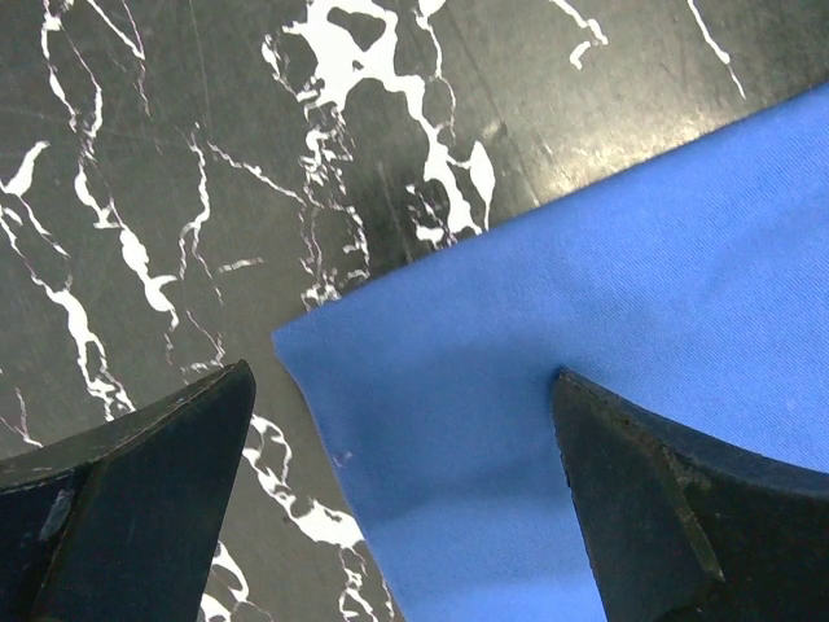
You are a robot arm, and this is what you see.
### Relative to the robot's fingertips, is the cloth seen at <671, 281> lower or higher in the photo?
Higher.

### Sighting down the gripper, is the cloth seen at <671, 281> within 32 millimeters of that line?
No.

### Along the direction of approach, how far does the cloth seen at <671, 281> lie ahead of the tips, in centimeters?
1.5

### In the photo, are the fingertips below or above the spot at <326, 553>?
Above.

